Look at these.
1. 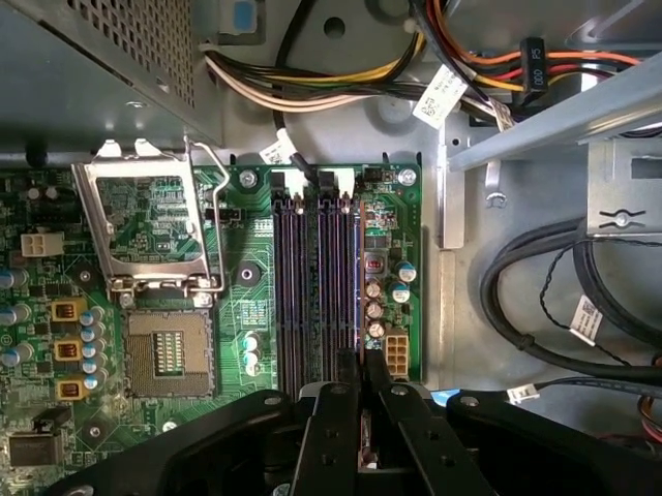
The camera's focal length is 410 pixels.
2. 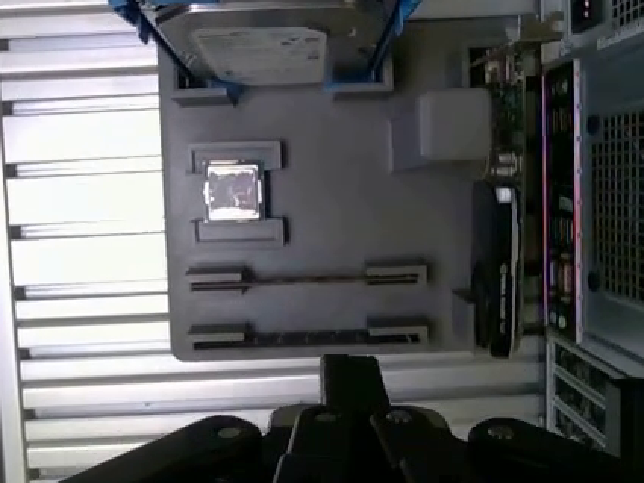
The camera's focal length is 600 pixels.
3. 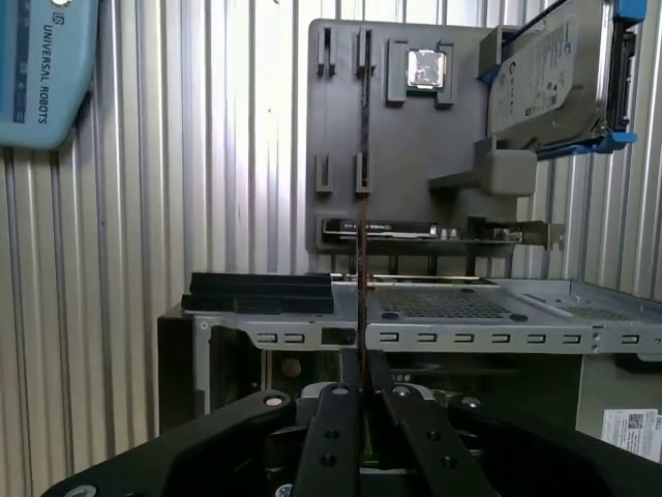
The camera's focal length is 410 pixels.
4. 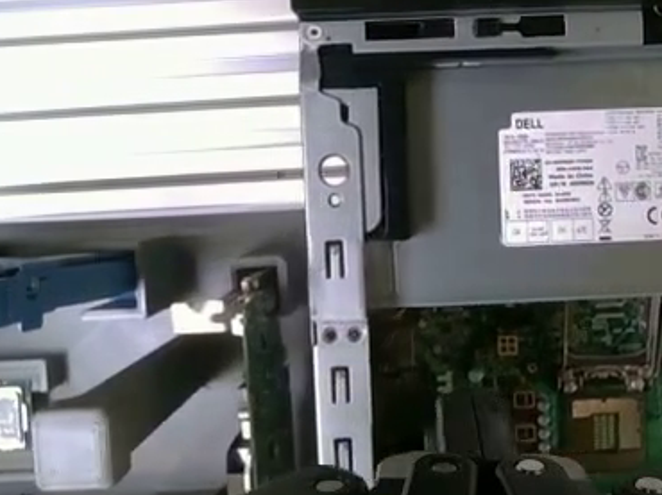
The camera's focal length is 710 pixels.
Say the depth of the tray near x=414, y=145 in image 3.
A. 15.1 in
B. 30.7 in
A
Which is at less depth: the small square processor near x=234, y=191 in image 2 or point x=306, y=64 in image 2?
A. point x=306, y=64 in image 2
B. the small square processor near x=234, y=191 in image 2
A
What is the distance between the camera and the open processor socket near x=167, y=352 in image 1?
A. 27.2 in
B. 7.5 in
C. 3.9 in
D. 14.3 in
B
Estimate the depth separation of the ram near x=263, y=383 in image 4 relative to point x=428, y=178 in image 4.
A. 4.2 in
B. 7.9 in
A
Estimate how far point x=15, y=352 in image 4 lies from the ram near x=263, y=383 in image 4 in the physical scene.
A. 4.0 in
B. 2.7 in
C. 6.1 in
C
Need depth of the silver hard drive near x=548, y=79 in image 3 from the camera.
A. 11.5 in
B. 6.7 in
A
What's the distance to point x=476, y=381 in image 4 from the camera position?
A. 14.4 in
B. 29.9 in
A
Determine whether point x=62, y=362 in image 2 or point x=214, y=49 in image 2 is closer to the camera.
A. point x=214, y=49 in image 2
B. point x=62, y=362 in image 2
A
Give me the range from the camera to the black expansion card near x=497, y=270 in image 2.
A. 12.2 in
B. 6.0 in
A
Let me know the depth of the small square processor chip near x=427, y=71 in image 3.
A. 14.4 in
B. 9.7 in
A
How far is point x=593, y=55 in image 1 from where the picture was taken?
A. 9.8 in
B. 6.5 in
B
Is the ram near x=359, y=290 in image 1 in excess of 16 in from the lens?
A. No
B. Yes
A
